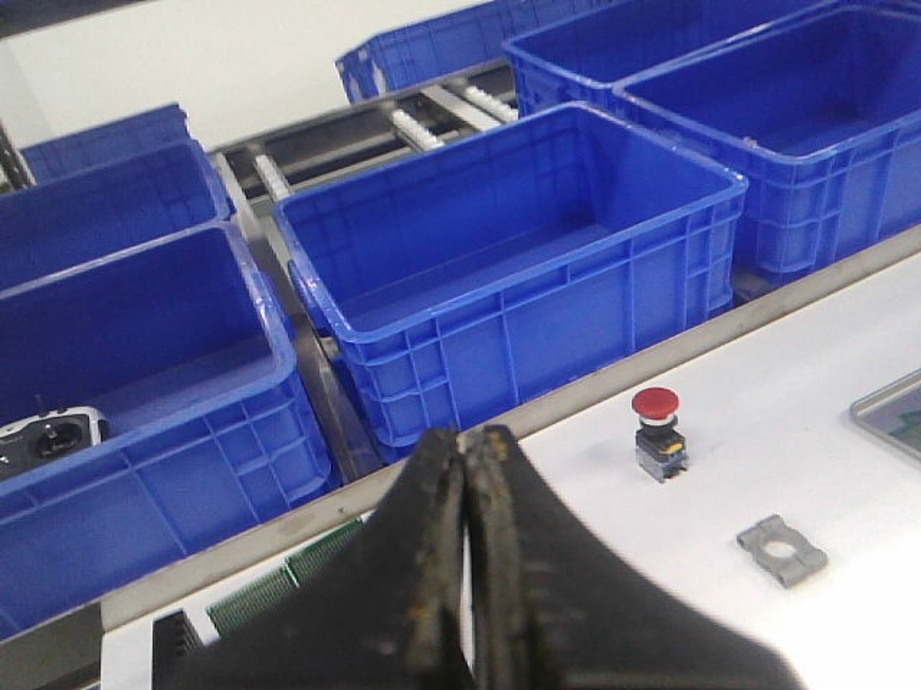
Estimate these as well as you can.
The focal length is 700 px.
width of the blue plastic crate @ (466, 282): 410 millimetres
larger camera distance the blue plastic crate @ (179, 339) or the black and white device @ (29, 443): The blue plastic crate
